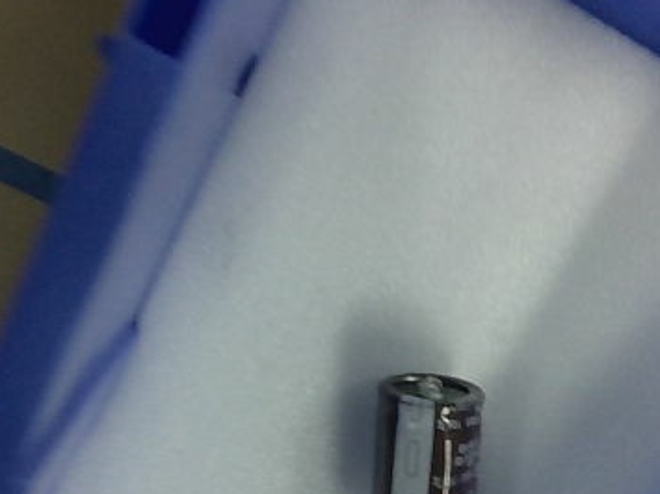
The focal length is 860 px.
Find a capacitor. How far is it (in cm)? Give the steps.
Location: (430, 415)
Edge pixels: (375, 470), (476, 476)
Size in pixels = sqrt((476 - 375)^2 + (476 - 470)^2) = 101 px
True size ≈ 3.0 cm
Distance = focal length * true size / size in pixels = 860 * 3.0 / 101 = 25.5 cm
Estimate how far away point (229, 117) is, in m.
0.25
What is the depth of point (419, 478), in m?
0.25
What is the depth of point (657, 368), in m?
0.27
